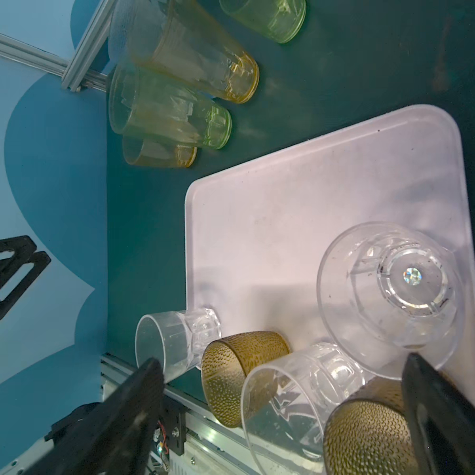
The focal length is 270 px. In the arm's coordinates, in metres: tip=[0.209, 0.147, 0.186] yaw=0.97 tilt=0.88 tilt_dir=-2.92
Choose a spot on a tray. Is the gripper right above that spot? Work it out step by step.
Tray: at (267, 213)
Where the gripper would land: (410, 295)
Offset right in the picture ≈ -0.161 m
Offset up in the picture ≈ 0.076 m
Picture right, in the arm's axes = (cos(yaw), sin(yaw)) = (cos(0.97), sin(0.97)) = (0.565, 0.825)
Picture up, in the arm's axes = (-sin(yaw), cos(yaw)) = (-0.825, 0.565)
Move = offset right × picture right + offset up × picture up = -0.161 × (0.565, 0.825) + 0.076 × (-0.825, 0.565) = (-0.154, -0.090) m
Goal = tip + move = (0.209, 0.147) + (-0.154, -0.090) = (0.055, 0.057) m
Distance to move = √((-0.154)² + (-0.090)²) = 0.178 m
Lined up (within 0.02 m)? 0.178 ≥ 0.02, so no
